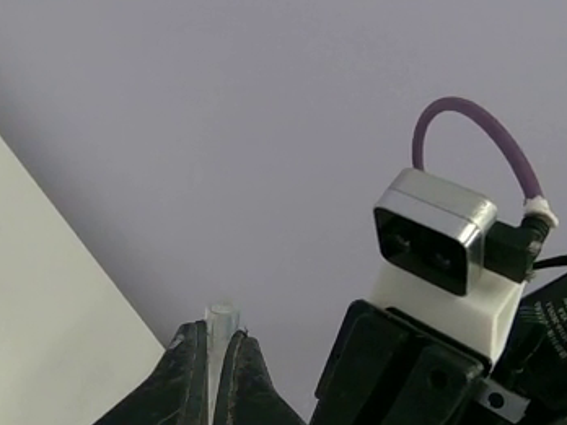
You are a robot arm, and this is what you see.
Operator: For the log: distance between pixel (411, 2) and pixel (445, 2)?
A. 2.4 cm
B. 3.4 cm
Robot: B
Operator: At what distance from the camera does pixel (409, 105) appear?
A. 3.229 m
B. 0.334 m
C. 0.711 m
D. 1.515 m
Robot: C
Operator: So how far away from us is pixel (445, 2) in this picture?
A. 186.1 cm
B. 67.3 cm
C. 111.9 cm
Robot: B
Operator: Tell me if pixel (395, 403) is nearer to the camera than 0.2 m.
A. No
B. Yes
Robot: A
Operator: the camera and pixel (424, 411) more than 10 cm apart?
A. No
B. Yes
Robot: B
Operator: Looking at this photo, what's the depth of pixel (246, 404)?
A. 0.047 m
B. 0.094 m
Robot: B
